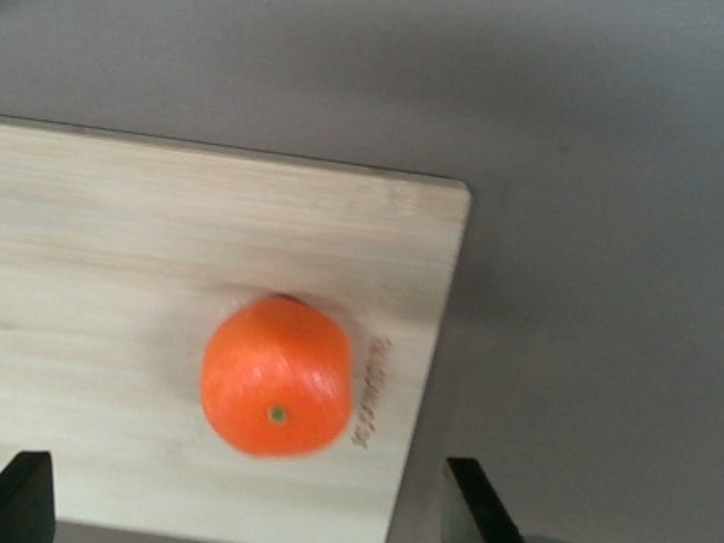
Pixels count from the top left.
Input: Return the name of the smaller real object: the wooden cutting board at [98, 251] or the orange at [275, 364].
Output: The orange.
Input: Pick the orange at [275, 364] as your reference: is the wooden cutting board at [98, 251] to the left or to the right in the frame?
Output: Left.
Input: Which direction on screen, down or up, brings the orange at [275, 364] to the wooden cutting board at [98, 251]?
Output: Up.
